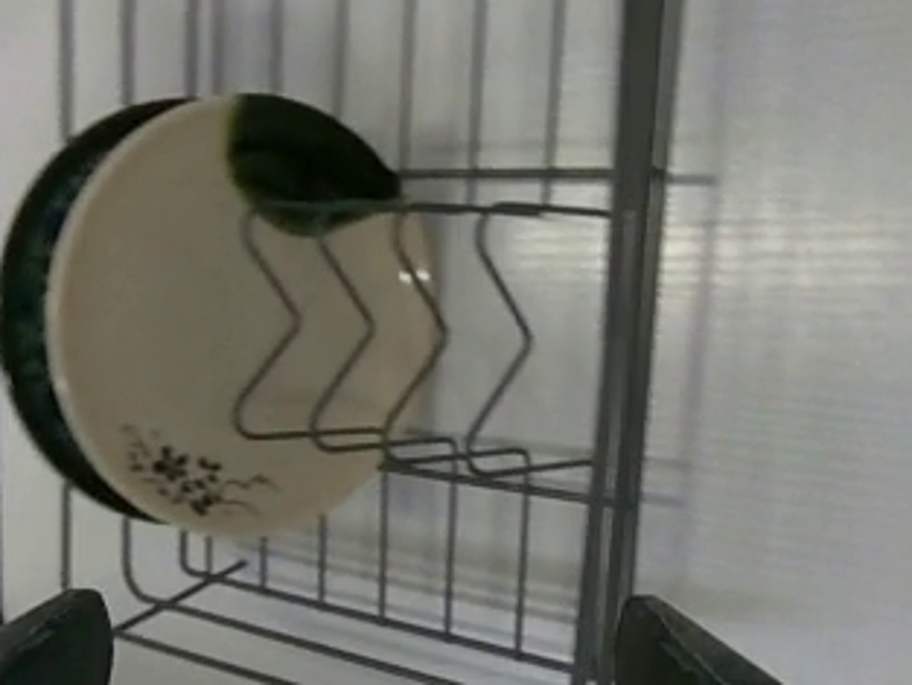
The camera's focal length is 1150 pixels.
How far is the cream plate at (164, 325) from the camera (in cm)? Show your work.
Physical size: about 14.7 cm
Edges: (241, 97), (241, 534)
Size in pixels = 534 - 97 = 437 px
Distance from the camera = focal length * physical size / size in pixels = 1150 * 14.7 / 437 = 38.7 cm
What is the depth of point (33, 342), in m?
0.359
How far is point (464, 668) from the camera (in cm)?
45.2
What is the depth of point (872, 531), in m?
0.361
